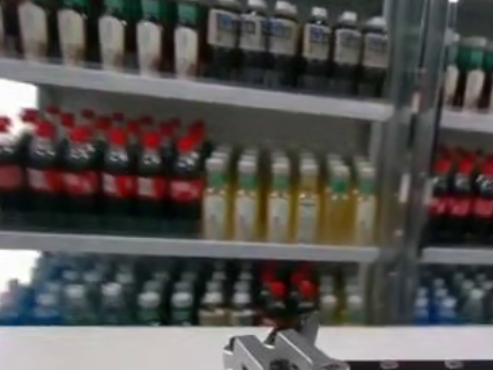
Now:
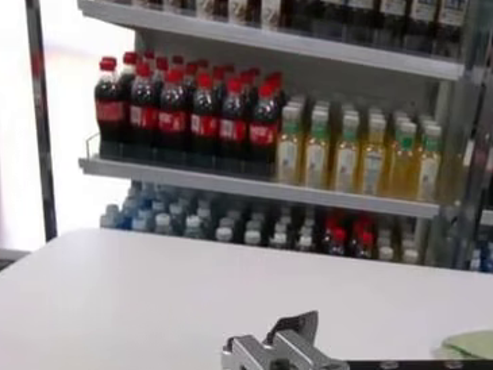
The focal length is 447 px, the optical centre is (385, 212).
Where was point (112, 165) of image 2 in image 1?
[11, 236]
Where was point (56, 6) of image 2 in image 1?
out of view
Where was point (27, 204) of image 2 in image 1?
out of view
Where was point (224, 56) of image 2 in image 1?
[139, 108]
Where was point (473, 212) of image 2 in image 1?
[414, 251]
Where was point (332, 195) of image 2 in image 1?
[267, 247]
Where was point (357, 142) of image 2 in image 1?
[289, 190]
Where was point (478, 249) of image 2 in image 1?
[424, 287]
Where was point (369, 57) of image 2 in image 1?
[295, 103]
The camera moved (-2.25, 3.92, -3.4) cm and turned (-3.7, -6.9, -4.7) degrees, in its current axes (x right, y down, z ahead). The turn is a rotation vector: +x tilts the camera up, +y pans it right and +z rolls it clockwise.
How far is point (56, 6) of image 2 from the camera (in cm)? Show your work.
Match in image 1: out of view, so can't triangulate
Depth ≈ 147.7 cm
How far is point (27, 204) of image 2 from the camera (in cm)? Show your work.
Match in image 1: out of view, so can't triangulate
Depth ≈ 173.8 cm
